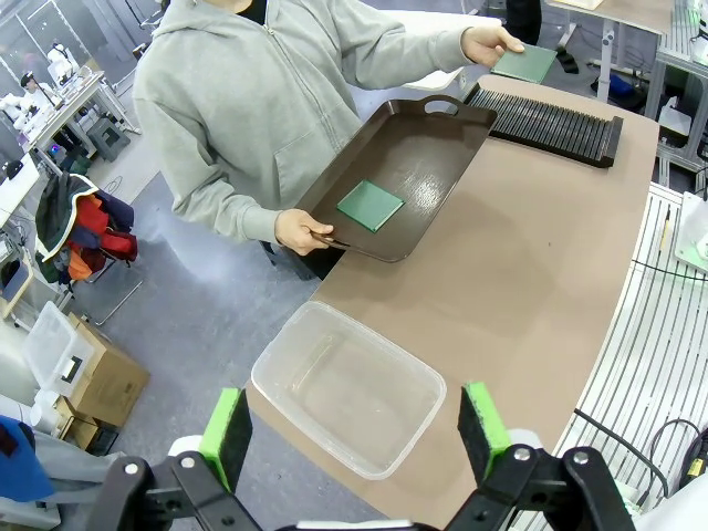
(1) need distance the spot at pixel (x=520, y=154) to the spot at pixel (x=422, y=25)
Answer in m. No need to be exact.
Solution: Around 0.91 m, point to point.
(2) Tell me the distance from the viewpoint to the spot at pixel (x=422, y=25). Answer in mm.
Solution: Depth: 1459 mm.
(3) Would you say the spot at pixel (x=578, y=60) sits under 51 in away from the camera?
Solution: Nope
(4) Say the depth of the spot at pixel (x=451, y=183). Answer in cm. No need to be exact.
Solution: It's about 71 cm away.
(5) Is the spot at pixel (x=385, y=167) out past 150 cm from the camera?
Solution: Nope
